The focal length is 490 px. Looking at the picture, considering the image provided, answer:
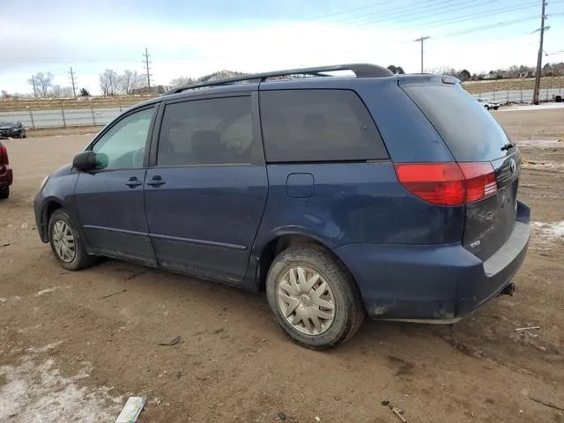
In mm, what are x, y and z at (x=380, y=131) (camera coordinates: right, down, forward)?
(581, -472, 2875)

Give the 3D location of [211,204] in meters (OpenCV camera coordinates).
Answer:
(-0.52, -0.06, 3.59)

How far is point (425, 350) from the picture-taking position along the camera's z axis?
3.22 meters

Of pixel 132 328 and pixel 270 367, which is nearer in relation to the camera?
pixel 270 367

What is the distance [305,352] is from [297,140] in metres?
1.41

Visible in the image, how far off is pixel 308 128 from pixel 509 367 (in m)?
1.94

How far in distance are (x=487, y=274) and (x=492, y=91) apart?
237ft

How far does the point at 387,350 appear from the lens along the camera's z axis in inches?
128

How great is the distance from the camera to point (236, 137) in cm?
353

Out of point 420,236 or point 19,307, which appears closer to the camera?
point 420,236

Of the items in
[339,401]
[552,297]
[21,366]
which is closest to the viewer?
[339,401]

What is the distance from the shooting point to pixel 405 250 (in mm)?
2783

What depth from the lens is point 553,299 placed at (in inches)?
152

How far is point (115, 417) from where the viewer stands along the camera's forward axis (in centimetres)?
267

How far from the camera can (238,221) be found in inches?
136

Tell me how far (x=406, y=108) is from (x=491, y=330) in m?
1.72

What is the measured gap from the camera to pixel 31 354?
3418 mm

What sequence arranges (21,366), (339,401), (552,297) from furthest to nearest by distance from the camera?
(552,297) → (21,366) → (339,401)

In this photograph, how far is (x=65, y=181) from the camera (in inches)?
195

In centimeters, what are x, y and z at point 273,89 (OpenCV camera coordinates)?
(-6, -84, 336)

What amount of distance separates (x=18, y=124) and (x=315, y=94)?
1455 inches

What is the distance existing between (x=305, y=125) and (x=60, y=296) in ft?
9.42

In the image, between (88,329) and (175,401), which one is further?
(88,329)
